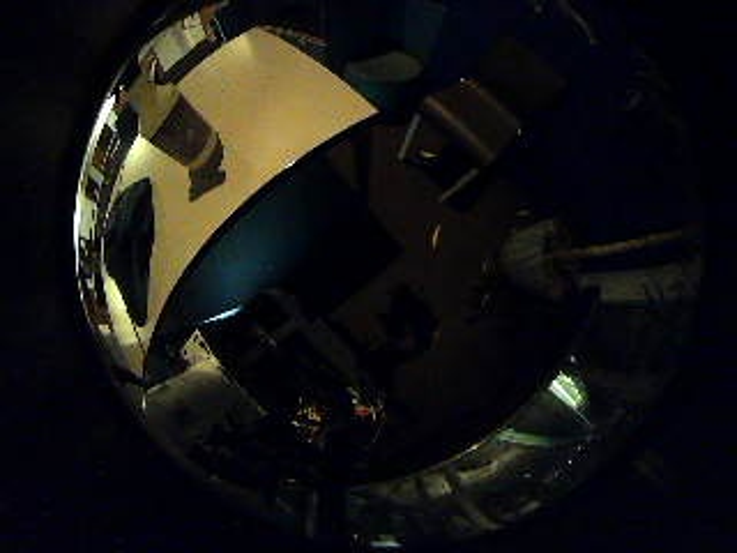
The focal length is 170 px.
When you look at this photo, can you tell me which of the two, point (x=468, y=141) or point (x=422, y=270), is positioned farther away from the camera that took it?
point (x=422, y=270)

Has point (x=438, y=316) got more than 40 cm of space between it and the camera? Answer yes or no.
yes

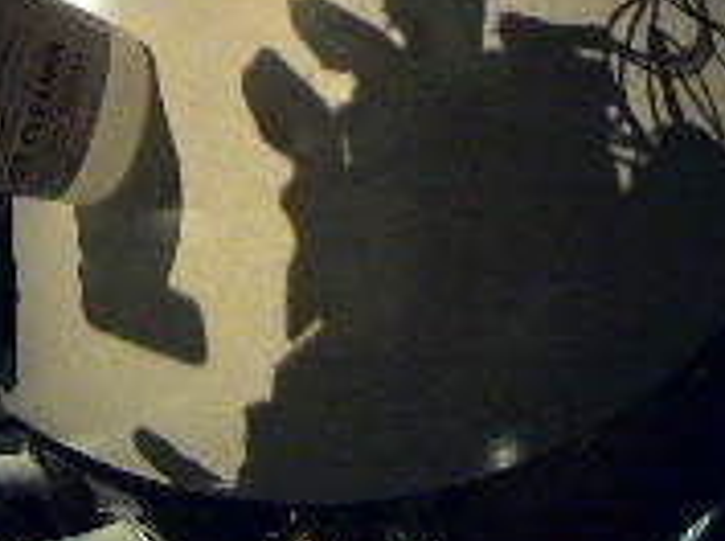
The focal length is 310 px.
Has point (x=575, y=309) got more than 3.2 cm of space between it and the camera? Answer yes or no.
yes

